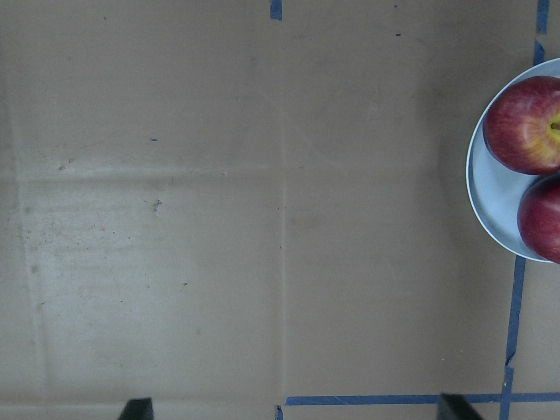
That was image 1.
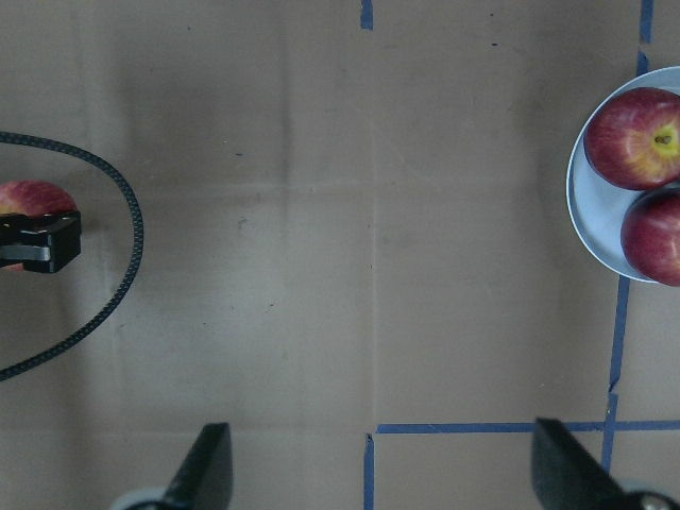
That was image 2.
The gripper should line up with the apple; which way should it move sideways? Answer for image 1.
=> Right
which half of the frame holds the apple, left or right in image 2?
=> Right
